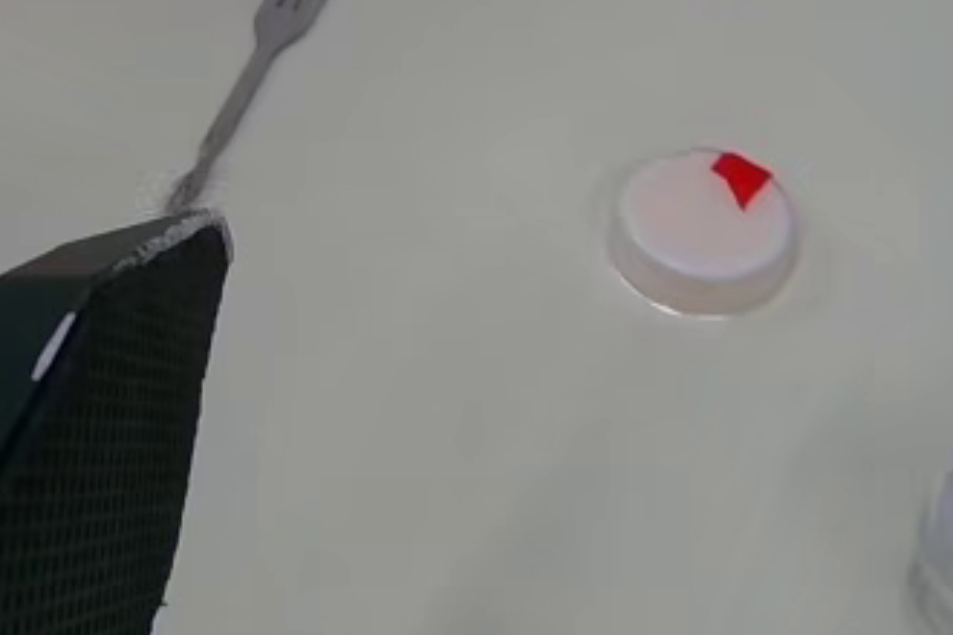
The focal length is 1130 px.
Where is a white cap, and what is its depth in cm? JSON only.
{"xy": [706, 229], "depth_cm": 22.9}
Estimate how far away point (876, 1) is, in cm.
30.7
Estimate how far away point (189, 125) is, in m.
0.257
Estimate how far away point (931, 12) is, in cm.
30.5
